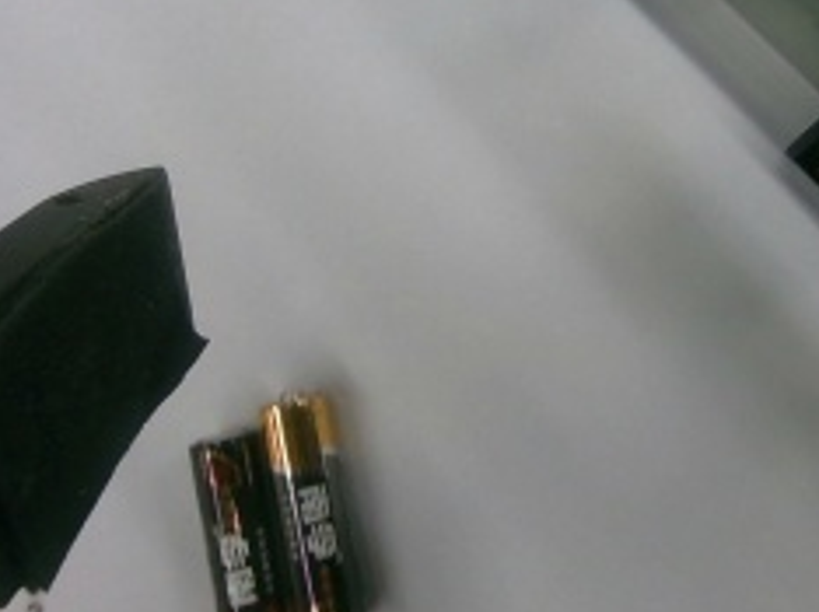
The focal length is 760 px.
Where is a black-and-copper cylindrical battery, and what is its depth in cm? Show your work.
Location: (232, 470)
Opposite edges: (208, 538), (277, 526)
Size in the image = sqrt((277 - 208)^2 + (538 - 526)^2) = 70 px
Actual size ≈ 1.3 cm
Distance = focal length * actual size / size in the image = 760 * 1.3 / 70 = 14.1 cm
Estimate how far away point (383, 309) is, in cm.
16.1
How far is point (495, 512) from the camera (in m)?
0.155
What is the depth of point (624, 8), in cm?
15.7
